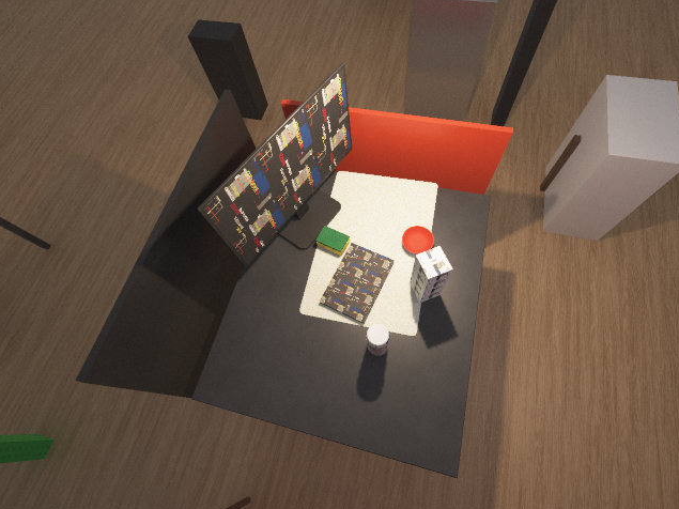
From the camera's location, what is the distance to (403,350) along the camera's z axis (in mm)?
1088

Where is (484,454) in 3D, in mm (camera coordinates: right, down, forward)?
(682, 940, 1741)

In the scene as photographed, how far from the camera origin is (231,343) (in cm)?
114.3

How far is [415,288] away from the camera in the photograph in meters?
1.125

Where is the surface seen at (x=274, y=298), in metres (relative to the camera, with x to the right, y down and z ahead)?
(-0.209, 0.142, 1.191)

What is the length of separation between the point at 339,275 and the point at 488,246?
4.332ft

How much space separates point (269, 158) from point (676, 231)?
2.389 meters

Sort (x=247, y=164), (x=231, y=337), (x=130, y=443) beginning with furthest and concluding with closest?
(x=130, y=443) > (x=231, y=337) > (x=247, y=164)

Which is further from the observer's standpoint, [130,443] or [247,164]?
[130,443]

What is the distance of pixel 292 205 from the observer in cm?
117.8

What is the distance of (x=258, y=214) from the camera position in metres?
1.046

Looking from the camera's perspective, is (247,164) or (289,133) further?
(289,133)

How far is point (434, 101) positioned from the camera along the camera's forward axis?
2.429m

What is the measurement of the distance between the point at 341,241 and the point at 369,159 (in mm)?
436

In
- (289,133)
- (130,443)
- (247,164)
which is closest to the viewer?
(247,164)

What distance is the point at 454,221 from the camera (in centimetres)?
124.6

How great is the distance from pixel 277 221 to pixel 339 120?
363mm

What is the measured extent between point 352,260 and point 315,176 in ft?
0.965

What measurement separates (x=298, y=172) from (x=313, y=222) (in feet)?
0.739

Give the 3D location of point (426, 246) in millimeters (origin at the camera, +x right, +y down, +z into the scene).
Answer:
(282, -26, 1211)

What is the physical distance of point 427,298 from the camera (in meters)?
1.128

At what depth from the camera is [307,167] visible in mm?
1127
